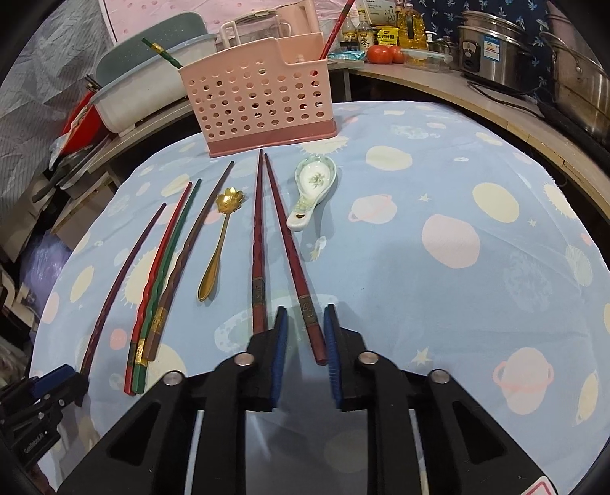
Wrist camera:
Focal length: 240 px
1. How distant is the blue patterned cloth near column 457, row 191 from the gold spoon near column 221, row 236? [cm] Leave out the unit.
21.1
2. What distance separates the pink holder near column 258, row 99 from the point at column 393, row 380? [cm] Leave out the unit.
29.9
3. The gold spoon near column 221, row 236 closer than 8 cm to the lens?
No
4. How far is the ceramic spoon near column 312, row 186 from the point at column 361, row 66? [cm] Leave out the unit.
58.4
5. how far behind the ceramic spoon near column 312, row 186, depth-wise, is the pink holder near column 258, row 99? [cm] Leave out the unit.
3.5
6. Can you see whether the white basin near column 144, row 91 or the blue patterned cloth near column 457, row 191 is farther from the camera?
white basin
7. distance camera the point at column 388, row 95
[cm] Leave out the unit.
54.0
